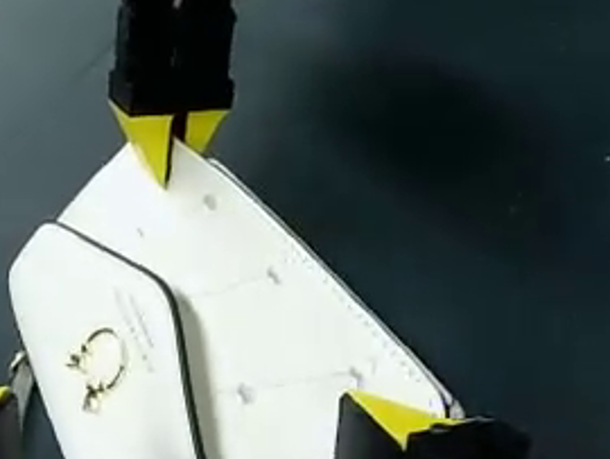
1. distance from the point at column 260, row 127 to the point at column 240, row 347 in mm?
156
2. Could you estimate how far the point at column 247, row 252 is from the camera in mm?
174
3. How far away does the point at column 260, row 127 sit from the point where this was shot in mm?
280
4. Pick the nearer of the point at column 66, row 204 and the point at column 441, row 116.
point at column 441, row 116
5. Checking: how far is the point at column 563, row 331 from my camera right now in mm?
172
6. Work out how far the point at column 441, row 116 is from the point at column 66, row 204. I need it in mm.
262
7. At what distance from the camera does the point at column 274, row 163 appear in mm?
264
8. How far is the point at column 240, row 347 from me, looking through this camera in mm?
161
